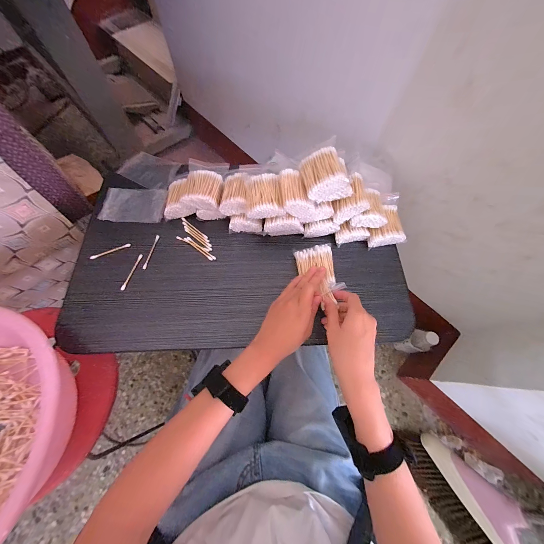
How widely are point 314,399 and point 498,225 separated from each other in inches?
19.24

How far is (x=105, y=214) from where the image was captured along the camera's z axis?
1.450 feet

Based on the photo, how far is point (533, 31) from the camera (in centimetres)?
28.9

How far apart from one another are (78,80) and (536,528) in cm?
200.4

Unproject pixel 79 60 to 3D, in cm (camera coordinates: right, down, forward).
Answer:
(-64.6, -70.8, 76.5)

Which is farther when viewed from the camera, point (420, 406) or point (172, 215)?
point (420, 406)

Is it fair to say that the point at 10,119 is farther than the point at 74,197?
No

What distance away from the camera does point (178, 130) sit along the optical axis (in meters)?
1.22

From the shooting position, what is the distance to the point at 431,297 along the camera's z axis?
69.7cm

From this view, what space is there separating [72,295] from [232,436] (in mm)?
360

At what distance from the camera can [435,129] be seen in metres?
0.42

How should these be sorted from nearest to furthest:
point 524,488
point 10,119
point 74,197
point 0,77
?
point 10,119 → point 74,197 → point 524,488 → point 0,77

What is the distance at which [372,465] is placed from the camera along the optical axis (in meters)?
0.26

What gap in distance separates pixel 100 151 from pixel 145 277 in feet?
3.85

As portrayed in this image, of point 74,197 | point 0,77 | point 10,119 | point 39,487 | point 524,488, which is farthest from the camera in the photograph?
point 0,77

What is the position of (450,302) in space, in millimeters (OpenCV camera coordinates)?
(510, 88, 654)

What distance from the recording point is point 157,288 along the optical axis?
39.9 centimetres

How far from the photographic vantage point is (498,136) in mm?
379

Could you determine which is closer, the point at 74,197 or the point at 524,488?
the point at 74,197

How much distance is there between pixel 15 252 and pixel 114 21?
1675mm

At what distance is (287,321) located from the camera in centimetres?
32.7

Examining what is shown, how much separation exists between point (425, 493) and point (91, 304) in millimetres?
1005

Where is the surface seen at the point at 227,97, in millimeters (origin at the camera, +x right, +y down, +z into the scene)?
(-168, -668, 873)
